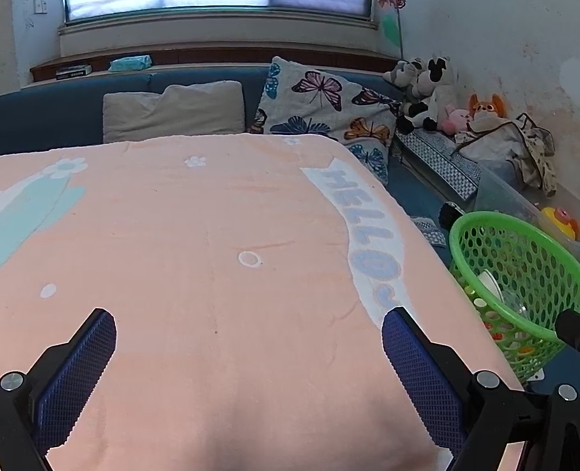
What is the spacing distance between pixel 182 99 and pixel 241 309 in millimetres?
1113

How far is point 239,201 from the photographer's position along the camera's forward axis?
1.549 ft

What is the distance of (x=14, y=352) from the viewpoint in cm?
21.7

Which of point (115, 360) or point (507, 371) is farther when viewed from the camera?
point (507, 371)

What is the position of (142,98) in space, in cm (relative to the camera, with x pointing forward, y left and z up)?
(116.6, 58.0, 55.0)

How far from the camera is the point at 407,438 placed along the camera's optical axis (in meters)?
0.213

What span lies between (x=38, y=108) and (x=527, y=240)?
5.700 feet

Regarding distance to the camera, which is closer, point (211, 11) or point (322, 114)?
point (322, 114)

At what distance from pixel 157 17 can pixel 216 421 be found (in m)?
2.105

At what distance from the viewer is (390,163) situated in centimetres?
144.2

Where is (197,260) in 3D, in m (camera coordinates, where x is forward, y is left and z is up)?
(0.360, 0.102, -0.028)

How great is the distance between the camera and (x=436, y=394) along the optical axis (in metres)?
0.076

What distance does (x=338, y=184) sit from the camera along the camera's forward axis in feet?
1.792

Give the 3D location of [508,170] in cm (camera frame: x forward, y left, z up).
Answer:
(91.5, -72.7, 19.9)

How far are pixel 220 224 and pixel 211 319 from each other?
154mm

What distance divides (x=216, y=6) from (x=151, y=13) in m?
0.408

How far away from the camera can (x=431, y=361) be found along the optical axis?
8.3 cm

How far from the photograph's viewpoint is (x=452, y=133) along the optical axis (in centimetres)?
118.5

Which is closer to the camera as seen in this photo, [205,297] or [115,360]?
[115,360]

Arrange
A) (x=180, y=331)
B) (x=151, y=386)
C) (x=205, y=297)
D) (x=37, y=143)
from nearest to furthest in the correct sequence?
(x=151, y=386) → (x=180, y=331) → (x=205, y=297) → (x=37, y=143)

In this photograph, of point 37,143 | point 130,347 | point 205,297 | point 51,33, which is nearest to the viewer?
point 130,347

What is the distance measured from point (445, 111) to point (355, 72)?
1.543ft

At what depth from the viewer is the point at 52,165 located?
0.531 meters
